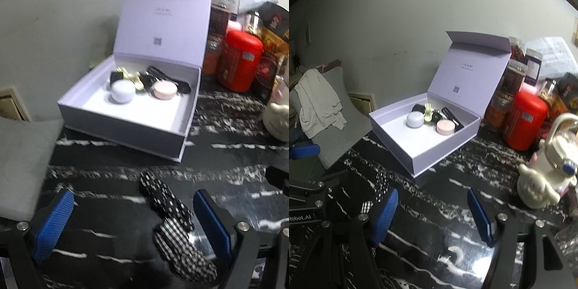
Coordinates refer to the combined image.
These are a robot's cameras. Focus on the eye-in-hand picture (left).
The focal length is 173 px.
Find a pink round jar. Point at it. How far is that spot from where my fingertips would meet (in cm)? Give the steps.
Where the fingertips would meet: at (133, 186), depth ≈ 13.1 cm
Pink round jar: at (164, 90), depth ≈ 35.1 cm
Ahead = object depth - fingertip depth = 35.1 - 13.1 = 22.0 cm
Right of the fingertips ≈ 6.5 cm
Down from the fingertips ≈ -14.2 cm
Total distance = sqrt(ahead^2 + right^2 + down^2) = sqrt(22.0^2 + 6.5^2 + (-14.2)^2) = 27.0 cm
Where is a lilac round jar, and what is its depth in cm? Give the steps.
Pixel: (123, 94)
Edge pixels: (111, 91), (135, 91)
Size in pixels = 135 - 111 = 24 px
Real size ≈ 5.0 cm
Distance from the camera = focal length * real size / size in pixels = 173 * 5.0 / 24 = 36.0 cm
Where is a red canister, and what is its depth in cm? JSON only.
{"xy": [238, 59], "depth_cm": 32.6}
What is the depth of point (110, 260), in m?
0.177
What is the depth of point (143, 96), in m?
0.373
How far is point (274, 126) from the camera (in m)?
0.266
